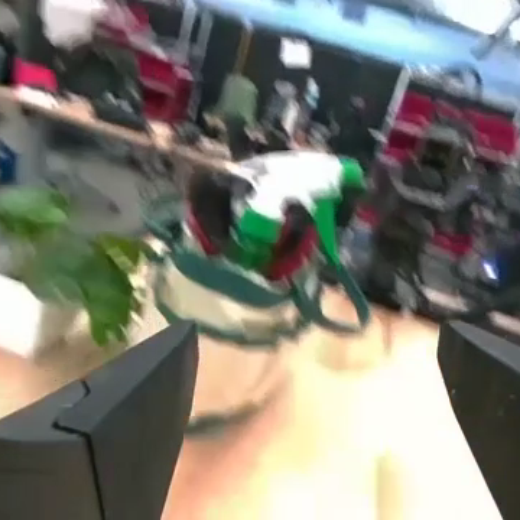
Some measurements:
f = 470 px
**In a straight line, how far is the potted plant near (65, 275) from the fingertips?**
About 27.6 centimeters.

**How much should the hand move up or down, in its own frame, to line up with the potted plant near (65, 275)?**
6.5 centimeters down.

